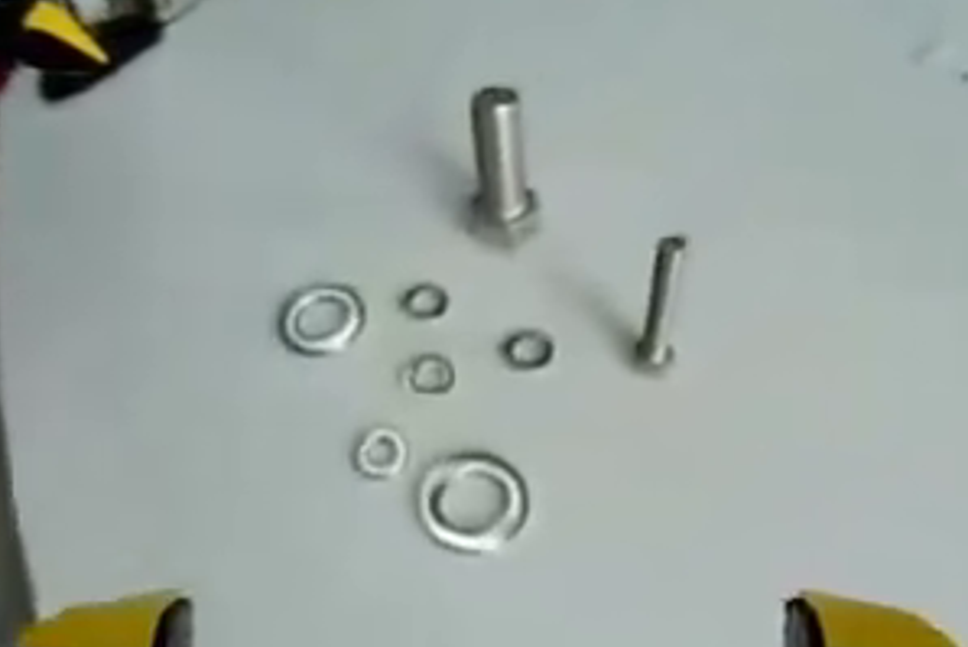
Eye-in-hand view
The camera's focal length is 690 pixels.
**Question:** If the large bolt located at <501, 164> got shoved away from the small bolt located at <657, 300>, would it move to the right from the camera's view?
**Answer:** no

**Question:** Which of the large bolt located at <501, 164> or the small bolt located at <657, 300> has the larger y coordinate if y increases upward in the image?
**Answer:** the large bolt

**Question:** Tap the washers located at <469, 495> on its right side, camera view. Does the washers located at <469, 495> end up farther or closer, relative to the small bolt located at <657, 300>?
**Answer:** farther

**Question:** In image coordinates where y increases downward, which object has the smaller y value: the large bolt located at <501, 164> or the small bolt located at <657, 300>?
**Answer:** the large bolt

